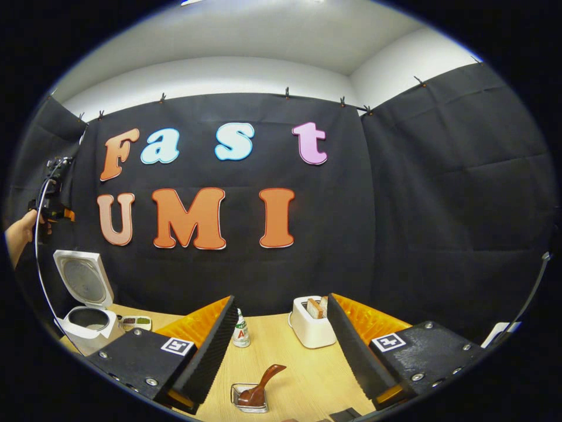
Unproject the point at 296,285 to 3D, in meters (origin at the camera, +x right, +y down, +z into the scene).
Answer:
(0.076, 0.405, 0.833)

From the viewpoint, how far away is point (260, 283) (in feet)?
2.642

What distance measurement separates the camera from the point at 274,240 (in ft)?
2.733

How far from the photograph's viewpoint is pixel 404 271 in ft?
2.261

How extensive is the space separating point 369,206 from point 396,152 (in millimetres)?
370

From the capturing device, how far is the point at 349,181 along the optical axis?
3.052 feet

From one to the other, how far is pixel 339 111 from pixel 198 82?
1054mm

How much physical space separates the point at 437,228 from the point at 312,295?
0.690m

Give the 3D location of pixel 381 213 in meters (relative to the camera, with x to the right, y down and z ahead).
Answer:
(0.535, 0.010, 0.891)

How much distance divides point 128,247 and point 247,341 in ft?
2.523

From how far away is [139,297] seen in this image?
0.696 meters

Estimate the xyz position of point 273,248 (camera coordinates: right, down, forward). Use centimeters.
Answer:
(-3.3, 19.5, 83.1)

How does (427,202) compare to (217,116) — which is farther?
(217,116)

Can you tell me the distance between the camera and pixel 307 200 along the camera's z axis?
2.879ft

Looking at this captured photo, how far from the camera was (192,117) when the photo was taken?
0.814 meters

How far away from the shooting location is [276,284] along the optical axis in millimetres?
817

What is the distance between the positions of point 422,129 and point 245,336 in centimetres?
122.8

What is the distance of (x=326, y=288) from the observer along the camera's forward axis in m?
0.854

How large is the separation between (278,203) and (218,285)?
52.0cm

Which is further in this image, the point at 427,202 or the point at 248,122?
the point at 248,122
